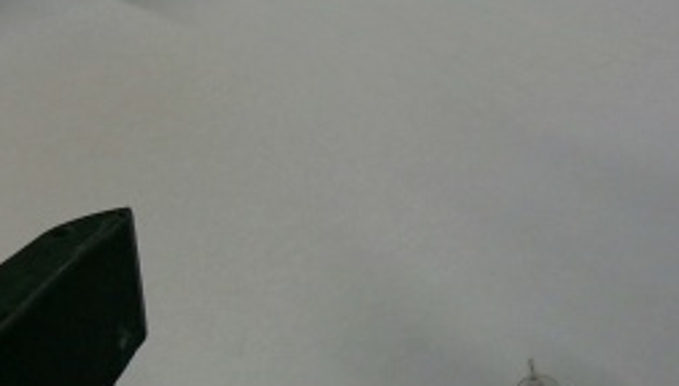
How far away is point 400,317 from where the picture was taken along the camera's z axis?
0.490 ft

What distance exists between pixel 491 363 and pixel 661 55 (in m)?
0.125

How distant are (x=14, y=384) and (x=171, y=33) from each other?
0.788 feet

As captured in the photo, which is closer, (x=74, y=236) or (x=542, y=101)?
(x=74, y=236)

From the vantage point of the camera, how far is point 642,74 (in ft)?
0.612

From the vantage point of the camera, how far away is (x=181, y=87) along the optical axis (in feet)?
0.805

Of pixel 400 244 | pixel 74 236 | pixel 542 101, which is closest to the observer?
pixel 74 236

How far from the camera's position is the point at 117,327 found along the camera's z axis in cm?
8.4

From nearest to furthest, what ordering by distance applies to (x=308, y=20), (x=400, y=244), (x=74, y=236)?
1. (x=74, y=236)
2. (x=400, y=244)
3. (x=308, y=20)

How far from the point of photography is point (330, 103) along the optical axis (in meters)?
0.215

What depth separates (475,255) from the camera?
15.7 centimetres

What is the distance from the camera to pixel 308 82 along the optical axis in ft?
0.746

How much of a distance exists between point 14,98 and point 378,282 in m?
0.206

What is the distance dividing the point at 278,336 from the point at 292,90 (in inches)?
4.13

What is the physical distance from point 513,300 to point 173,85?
0.170 m

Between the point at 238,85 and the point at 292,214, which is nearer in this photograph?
the point at 292,214

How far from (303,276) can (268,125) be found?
7.1 cm

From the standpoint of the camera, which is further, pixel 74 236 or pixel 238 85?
pixel 238 85

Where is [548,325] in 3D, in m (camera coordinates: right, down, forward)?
(0.050, 0.032, 0.138)

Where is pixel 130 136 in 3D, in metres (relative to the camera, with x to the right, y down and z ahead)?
(-0.081, -0.022, 0.232)

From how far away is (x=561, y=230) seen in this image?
0.154 m

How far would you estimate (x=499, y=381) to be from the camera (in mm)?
132

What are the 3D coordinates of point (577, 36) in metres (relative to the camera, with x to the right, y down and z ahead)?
(0.087, -0.057, 0.207)
